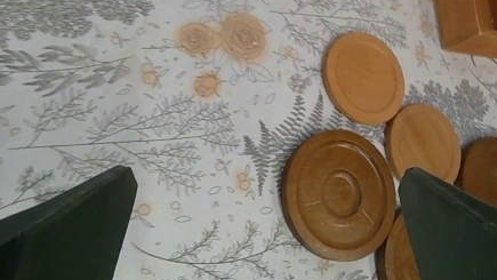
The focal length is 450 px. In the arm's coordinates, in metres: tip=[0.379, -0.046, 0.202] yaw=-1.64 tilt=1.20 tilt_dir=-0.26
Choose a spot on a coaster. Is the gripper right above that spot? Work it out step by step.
Coaster: at (338, 190)
Going straight down, the gripper lands at: (154, 212)
Error right in the picture ≈ 0.150 m
Error up in the picture ≈ 0.022 m
Picture right, in the arm's axes = (cos(yaw), sin(yaw)) = (cos(-1.64), sin(-1.64)) = (-0.069, -0.998)
Picture up, in the arm's axes = (-sin(yaw), cos(yaw)) = (0.998, -0.069)
Move = error right · picture right + error up · picture up = 0.150 · (-0.069, -0.998) + 0.022 · (0.998, -0.069) = (0.012, -0.151) m
Target = tip + move = (0.379, -0.046) + (0.012, -0.151) = (0.391, -0.197) m
Distance to move = √(0.012² + (-0.151)²) = 0.151 m
Lined up (within 0.02 m)? 0.151 ≥ 0.02, so no
